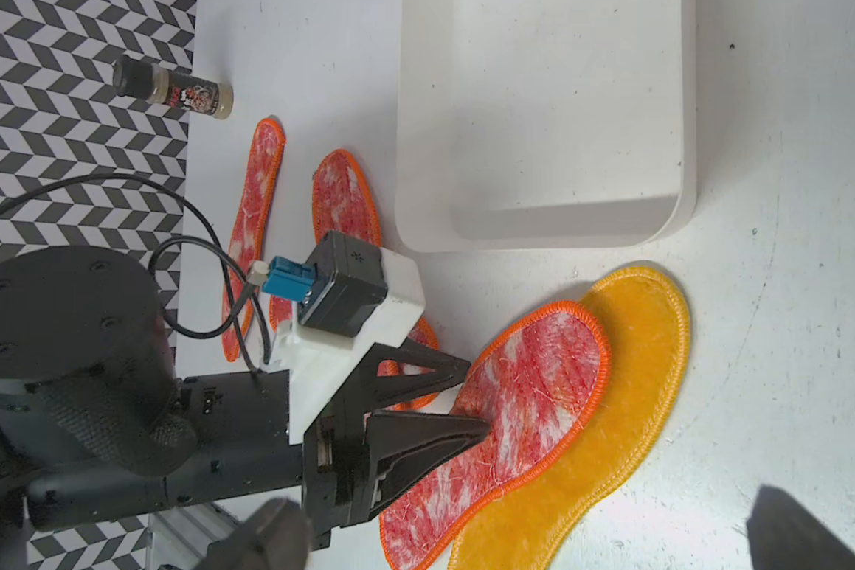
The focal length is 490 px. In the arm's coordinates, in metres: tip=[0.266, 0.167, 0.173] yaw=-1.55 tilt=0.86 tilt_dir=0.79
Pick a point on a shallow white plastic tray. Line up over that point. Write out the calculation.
Shallow white plastic tray: at (545, 112)
Going straight down, the gripper lands at: (718, 387)
Error right in the picture ≈ -0.086 m
Error up in the picture ≈ 0.135 m
Picture right, in the arm's axes = (cos(yaw), sin(yaw)) = (cos(-1.55), sin(-1.55)) = (0.021, -1.000)
Picture up, in the arm's axes = (-sin(yaw), cos(yaw)) = (1.000, 0.021)
Move = error right × picture right + error up × picture up = -0.086 × (0.021, -1.000) + 0.135 × (1.000, 0.021) = (0.133, 0.089) m
Target = tip + move = (0.266, 0.167) + (0.133, 0.089) = (0.399, 0.256) m
Length of the move = √(0.133² + 0.089²) = 0.160 m
Lined up to begin with (within 0.02 m)? 0.160 ≥ 0.02, so no
